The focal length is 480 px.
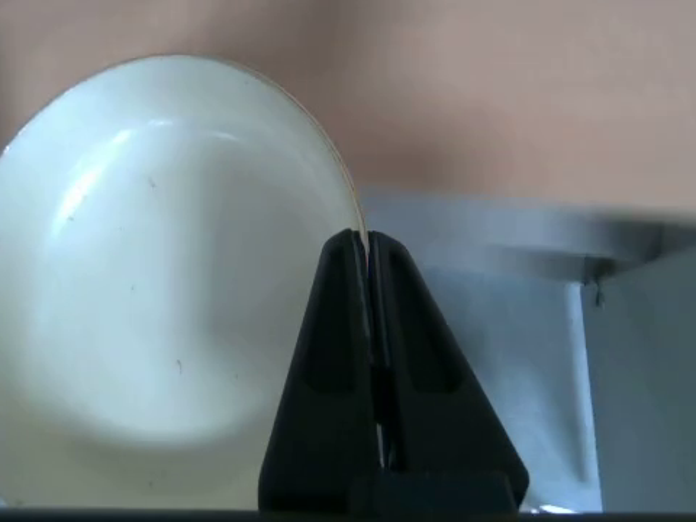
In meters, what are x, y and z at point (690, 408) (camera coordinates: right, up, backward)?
(0.308, -0.132, -0.437)

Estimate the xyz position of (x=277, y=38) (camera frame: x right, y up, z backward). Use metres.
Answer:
(-0.041, 0.128, -0.271)

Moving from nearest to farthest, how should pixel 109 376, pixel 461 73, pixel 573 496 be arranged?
pixel 109 376, pixel 461 73, pixel 573 496

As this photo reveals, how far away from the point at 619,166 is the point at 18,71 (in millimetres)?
373

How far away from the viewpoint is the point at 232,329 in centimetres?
17.6

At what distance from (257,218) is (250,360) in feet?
0.171

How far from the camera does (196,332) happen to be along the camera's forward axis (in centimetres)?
18.0

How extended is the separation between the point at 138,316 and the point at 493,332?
880mm

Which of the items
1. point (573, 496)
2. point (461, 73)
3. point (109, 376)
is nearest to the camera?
point (109, 376)

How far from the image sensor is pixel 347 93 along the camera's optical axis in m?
0.255

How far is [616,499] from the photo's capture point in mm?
677

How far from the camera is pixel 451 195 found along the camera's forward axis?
0.764 feet

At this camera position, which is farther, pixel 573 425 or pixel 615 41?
pixel 573 425

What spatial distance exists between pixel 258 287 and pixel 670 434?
49.7cm

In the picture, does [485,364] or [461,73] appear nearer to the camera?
[461,73]

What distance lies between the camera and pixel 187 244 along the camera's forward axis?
184mm

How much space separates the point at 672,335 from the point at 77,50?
56.7cm

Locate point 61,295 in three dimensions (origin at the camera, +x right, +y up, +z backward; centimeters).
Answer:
(-11.8, -1.4, -19.0)

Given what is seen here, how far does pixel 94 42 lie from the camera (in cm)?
30.3

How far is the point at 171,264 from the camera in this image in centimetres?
18.5

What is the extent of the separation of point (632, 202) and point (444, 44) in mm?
120

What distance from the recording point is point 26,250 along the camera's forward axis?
0.610ft
